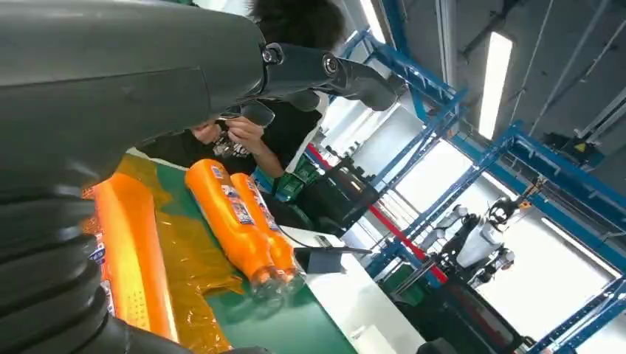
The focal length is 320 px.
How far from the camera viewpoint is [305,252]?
0.815 meters

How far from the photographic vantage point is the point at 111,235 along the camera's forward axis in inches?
11.50

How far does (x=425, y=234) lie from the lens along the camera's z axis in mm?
2827

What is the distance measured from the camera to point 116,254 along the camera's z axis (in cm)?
28.0

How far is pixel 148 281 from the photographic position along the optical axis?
0.896 feet

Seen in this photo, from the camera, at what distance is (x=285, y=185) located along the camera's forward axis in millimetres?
2474

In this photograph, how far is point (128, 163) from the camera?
0.578 metres

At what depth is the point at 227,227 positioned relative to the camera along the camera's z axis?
22.19 inches

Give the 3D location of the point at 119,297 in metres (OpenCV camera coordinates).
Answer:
(-0.163, 0.098, 0.257)

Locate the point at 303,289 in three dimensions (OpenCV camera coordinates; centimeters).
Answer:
(-3.1, 25.1, 71.2)

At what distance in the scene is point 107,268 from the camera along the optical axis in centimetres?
27.9
